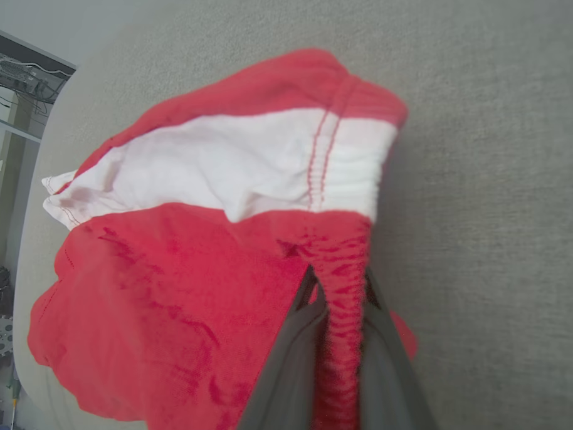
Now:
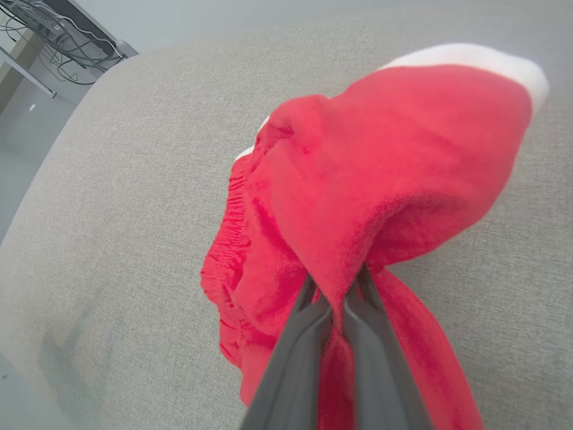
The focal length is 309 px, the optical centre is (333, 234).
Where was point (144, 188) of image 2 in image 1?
hidden
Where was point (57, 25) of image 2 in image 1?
[30, 76]
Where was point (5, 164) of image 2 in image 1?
hidden
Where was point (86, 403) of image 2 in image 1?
out of view
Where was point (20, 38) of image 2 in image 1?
[10, 103]
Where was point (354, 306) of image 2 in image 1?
on the gripper
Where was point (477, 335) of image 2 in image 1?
[571, 290]
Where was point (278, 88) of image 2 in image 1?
[197, 26]
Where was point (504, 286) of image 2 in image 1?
out of view
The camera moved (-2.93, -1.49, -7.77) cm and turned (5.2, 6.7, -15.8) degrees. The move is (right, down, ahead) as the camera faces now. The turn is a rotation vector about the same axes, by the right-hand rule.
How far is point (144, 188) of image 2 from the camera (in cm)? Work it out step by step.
Match in image 1: hidden, so can't triangulate
Depth: about 32.8 cm
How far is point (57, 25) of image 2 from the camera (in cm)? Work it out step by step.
Match in image 1: (30, 76)
Lens distortion: too large to triangulate
Depth: about 117.5 cm
